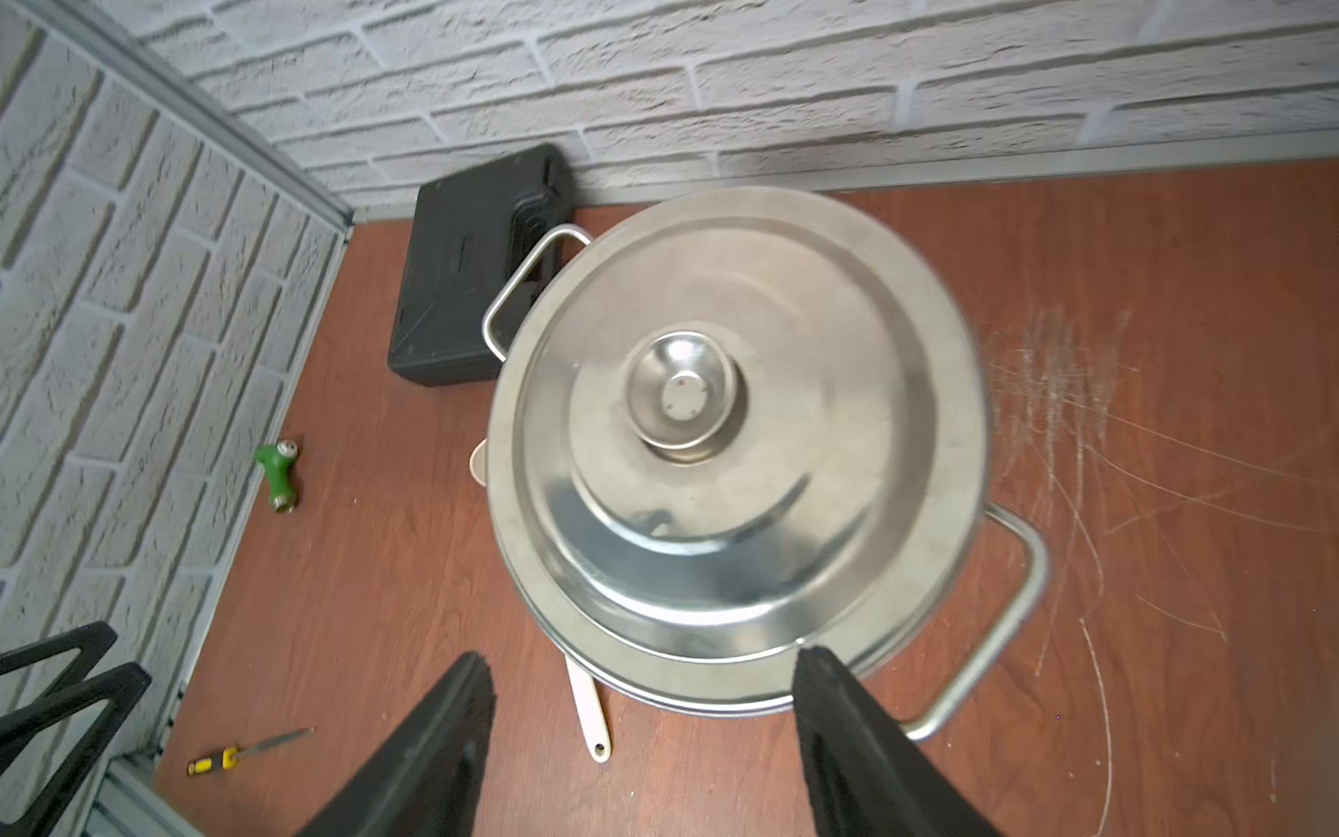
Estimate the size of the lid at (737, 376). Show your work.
Physical size ~ 25.1 cm
Endpoints: (737, 188), (737, 714)
Apparent size = 714 - 188 = 526 px
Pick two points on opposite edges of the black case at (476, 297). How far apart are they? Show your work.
Physical size ~ 23.1 cm
Endpoints: (461, 382), (503, 158)
Apparent size = sqrt((503 - 461)**2 + (382 - 158)**2) = 228 px
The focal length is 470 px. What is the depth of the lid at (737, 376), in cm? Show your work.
Depth = focal length * physical size / apparent size = 470 * 25.1 / 526 = 22.4 cm
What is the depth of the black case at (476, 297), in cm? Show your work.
Depth = focal length * physical size / apparent size = 470 * 23.1 / 228 = 47.6 cm
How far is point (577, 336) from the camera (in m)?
0.278
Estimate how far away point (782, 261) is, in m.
0.242
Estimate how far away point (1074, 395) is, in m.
0.336
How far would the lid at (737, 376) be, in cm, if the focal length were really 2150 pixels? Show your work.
Depth = focal length * physical size / apparent size = 2150 * 25.1 / 526 = 102.6 cm
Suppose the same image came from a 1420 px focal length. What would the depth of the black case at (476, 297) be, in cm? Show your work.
Depth = focal length * physical size / apparent size = 1420 * 23.1 / 228 = 143.9 cm
